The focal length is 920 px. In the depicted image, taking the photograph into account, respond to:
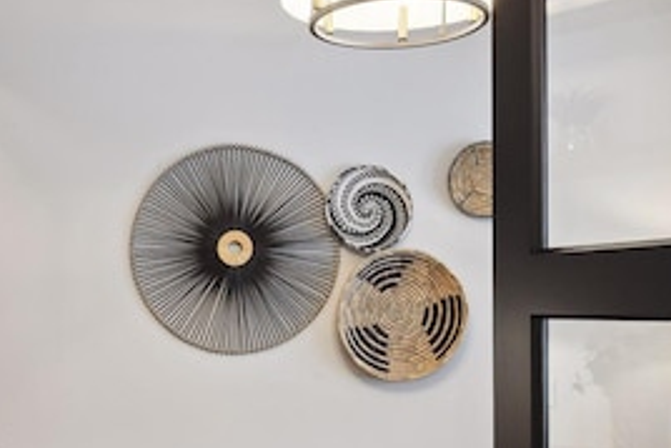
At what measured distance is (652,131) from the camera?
3.86ft

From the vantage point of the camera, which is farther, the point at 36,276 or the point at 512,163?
the point at 36,276

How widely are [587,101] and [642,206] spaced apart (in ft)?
0.54

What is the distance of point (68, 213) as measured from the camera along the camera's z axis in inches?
149

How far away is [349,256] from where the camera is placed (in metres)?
3.90

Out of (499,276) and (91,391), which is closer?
(499,276)

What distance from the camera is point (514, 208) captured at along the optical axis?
4.31 ft

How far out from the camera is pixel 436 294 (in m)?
3.93

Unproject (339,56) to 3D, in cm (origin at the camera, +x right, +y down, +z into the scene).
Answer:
(0, -69, 399)

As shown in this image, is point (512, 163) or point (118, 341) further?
point (118, 341)

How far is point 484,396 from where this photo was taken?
3958 mm

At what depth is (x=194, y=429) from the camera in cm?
379

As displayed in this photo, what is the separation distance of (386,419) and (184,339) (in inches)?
36.2

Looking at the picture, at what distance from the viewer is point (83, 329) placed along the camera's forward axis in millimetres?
3762

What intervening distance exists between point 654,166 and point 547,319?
23 cm

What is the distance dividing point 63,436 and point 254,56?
1.79 metres

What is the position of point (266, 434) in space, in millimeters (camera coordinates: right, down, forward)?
(-292, 889, 3832)

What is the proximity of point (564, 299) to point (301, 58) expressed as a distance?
9.54 ft

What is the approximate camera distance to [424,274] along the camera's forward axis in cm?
393

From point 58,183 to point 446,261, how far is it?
1661 mm

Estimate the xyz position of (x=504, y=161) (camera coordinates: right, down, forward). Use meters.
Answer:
(0.23, -0.08, 1.34)
